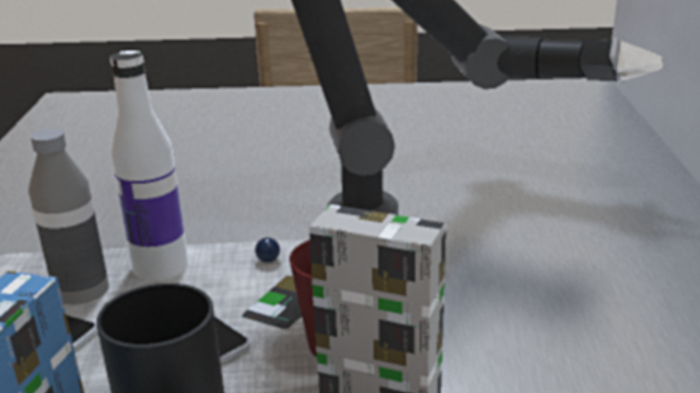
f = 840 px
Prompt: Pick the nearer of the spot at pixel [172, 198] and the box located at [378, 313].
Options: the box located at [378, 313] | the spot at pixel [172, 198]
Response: the box located at [378, 313]

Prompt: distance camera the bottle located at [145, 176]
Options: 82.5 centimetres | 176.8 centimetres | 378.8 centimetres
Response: 82.5 centimetres

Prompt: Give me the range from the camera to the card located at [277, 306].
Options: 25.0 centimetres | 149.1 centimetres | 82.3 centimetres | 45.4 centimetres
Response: 82.3 centimetres

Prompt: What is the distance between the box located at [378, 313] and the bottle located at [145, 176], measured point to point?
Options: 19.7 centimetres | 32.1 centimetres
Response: 32.1 centimetres

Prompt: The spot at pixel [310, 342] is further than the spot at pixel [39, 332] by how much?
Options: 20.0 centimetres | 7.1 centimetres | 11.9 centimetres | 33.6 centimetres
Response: 20.0 centimetres

